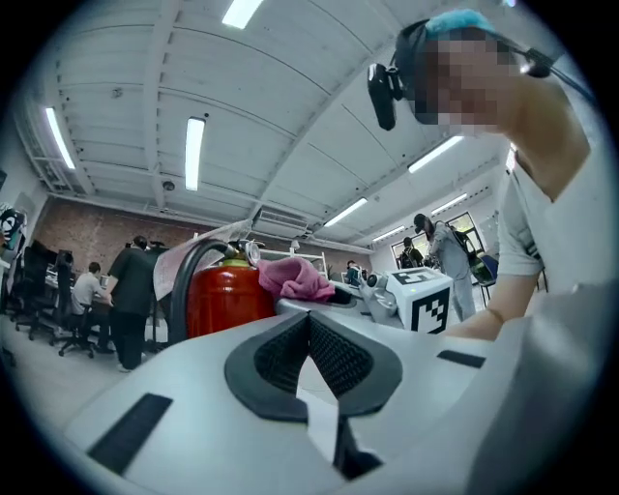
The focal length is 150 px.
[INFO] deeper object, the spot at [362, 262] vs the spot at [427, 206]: spot at [362, 262]
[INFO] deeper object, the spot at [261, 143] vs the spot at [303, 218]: spot at [303, 218]
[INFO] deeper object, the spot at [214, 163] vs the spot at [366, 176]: spot at [366, 176]
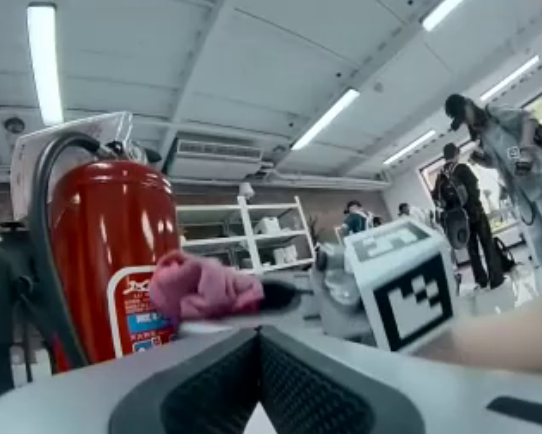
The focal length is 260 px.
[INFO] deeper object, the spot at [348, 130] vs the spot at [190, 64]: spot at [348, 130]
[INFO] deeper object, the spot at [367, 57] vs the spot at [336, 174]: spot at [336, 174]
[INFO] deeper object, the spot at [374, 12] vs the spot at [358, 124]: spot at [358, 124]
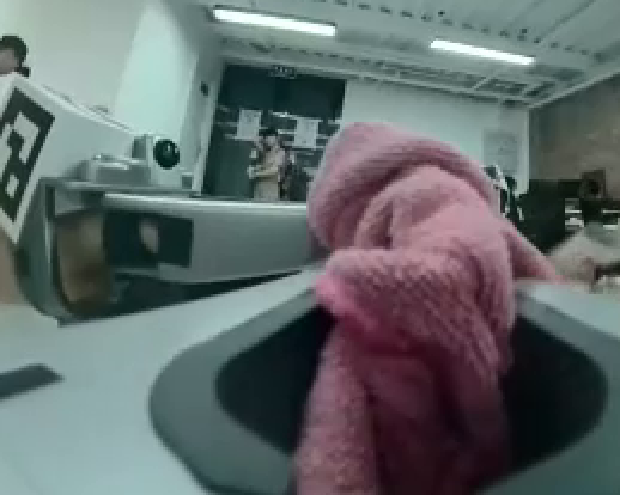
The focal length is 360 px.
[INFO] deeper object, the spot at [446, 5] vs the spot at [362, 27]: spot at [362, 27]
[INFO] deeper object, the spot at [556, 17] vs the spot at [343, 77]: spot at [343, 77]
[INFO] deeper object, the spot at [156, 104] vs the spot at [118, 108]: spot at [156, 104]
